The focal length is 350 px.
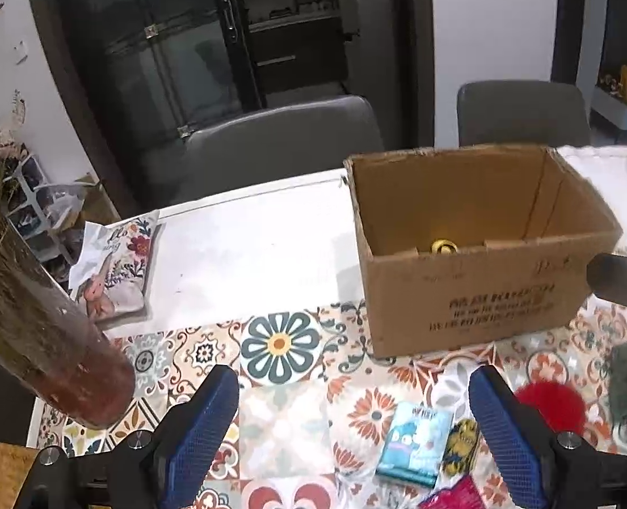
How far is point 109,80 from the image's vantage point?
123.8 cm

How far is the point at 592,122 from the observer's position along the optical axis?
200.4 centimetres

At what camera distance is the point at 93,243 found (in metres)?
0.497

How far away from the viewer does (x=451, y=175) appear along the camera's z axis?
13.65 inches

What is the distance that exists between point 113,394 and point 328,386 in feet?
0.835

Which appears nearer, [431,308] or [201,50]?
[431,308]

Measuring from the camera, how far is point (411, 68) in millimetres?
1284

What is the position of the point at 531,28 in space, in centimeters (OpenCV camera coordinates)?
(87.9, -99.5, 103.1)

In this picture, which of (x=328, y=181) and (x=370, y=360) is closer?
(x=370, y=360)

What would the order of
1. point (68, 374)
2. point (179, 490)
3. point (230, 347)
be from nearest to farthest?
point (179, 490) → point (68, 374) → point (230, 347)

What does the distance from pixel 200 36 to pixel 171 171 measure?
0.689 metres

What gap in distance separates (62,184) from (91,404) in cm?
141.4

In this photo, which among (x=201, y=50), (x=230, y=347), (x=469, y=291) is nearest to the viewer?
(x=469, y=291)

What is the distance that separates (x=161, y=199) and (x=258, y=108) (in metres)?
0.729

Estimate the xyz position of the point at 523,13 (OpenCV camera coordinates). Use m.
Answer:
(0.818, -1.031, 0.989)

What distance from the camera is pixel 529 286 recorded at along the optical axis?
0.255 metres

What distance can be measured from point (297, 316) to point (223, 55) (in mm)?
1291

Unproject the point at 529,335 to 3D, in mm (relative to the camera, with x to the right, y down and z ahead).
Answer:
(234, 87, 321)

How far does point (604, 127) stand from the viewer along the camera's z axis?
1.860 metres

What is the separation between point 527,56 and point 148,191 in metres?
1.941

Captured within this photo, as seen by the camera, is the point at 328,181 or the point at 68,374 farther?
the point at 328,181

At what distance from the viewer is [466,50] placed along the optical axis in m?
1.145

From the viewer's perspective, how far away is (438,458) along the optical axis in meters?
0.237
